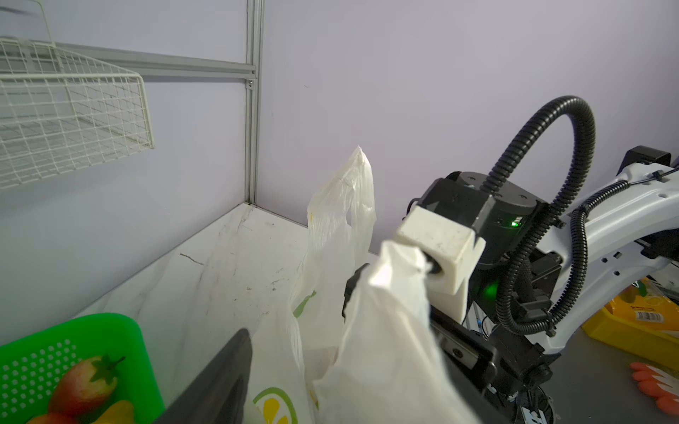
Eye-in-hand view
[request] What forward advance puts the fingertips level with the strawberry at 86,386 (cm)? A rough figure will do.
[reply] 12 cm
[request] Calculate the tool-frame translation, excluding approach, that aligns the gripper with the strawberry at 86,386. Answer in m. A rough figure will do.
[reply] Left by 0.31 m and down by 0.24 m
